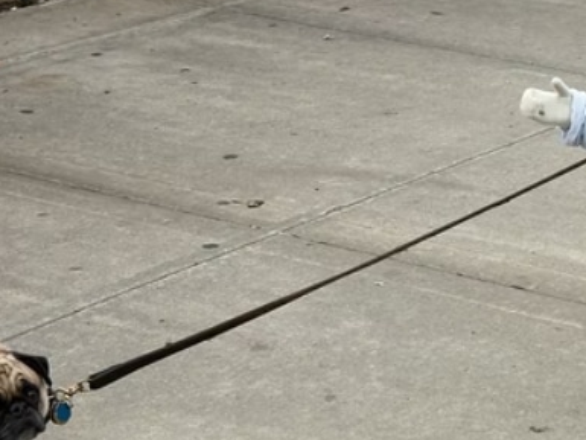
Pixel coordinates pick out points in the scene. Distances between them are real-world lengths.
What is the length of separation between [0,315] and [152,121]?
195 cm

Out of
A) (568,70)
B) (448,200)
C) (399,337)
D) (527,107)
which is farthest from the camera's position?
(568,70)

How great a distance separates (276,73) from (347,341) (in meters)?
2.75

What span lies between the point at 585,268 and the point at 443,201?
26.7 inches

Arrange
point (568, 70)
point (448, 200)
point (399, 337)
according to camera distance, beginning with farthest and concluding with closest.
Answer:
point (568, 70)
point (448, 200)
point (399, 337)

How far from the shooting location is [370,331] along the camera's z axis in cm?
564

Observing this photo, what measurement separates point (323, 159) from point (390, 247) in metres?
0.92

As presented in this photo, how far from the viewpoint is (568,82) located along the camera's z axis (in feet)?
26.6

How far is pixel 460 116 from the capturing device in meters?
7.64

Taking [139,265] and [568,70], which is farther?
[568,70]

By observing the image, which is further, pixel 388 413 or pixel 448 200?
pixel 448 200

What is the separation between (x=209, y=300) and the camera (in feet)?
19.0

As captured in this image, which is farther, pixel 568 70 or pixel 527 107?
pixel 568 70

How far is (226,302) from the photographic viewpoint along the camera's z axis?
5.79m

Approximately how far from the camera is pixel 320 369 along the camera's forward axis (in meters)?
5.38

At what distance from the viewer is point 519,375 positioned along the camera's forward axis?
536cm

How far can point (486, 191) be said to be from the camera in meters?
6.76

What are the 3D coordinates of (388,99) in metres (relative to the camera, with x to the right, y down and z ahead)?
(0.36, -0.46, 7.84)

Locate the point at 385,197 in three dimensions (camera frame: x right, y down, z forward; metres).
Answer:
(0.30, -0.07, 6.69)

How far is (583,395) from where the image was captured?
5.26 metres

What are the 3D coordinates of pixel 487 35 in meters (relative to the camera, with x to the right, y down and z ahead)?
(0.83, -0.79, 8.83)

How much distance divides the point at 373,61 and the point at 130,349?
3.18m

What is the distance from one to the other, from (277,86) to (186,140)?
82 cm
